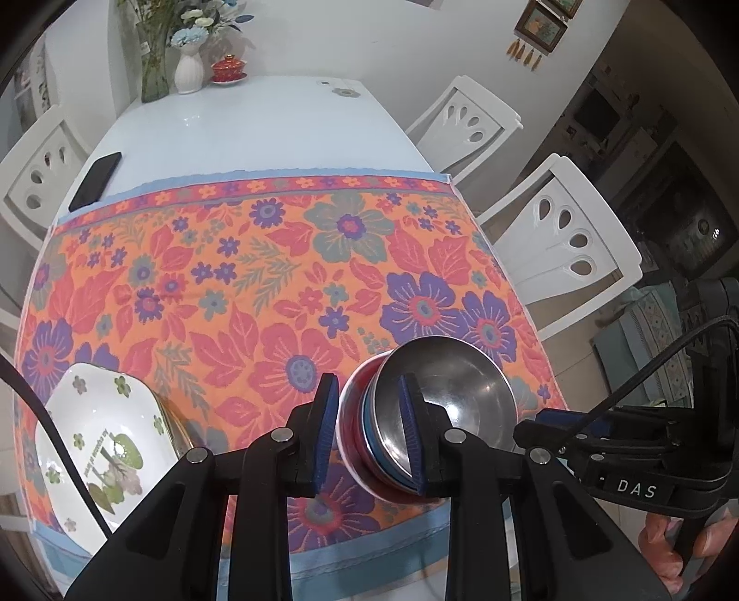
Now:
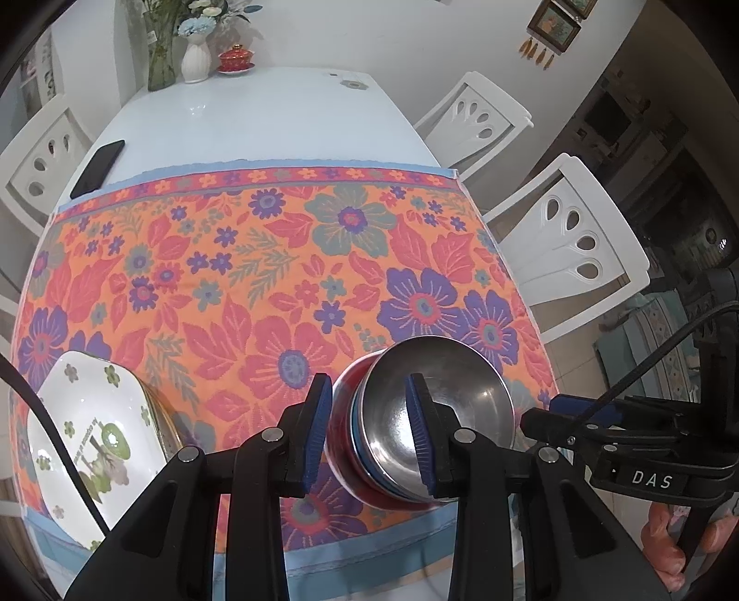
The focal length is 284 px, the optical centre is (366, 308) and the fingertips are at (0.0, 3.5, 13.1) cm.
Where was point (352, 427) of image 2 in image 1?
[364, 425]
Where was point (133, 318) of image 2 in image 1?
[140, 329]
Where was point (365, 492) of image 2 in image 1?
[379, 488]
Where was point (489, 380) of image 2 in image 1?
[491, 376]
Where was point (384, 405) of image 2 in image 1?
[394, 404]
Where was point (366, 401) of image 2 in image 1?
[377, 400]
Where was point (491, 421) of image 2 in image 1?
[494, 414]
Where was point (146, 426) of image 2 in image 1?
[159, 435]
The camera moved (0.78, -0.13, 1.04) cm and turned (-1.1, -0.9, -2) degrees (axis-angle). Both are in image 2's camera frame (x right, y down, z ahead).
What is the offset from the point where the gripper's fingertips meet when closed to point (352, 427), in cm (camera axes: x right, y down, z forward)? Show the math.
Same point in image 1: (364, 425)
Lens distortion: small
Without the rotation = (364, 425) rotated by (1.1, 0.9, 2) degrees = (365, 419)
Parallax in x = 365 - 352 = 13 px
Pixels from centre = 365 - 366 = -1 px
Depth = (focal length * move right - pixels from centre * move ahead) / parallax = (284 * 0.78 - (-1) * 1.04) / 13 = (221.52 - (-1.04)) / 13 = 222.56 / 13 = 17.1 cm
Right of the camera ≈ -0.9 cm
Down from the camera ≈ 7.6 cm
Offset = (right, down, depth) - fingertips = (-0.9, 7.6, 17.1) - (0.0, 3.5, 13.1) = (-0.9, 4.1, 4.0) cm
Between the fingers? no
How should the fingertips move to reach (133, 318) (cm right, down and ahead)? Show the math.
Same point in image 1: (140, 329)
Lens distortion: too large to triangulate
Depth by eye ≈ 22.7 cm
Right of the camera ≈ -24.8 cm
Down from the camera ≈ 1.1 cm
Offset = (right, down, depth) - fingertips = (-24.8, 1.1, 22.7) - (0.0, 3.5, 13.1) = (-24.8, -2.4, 9.6) cm
Between the fingers? no
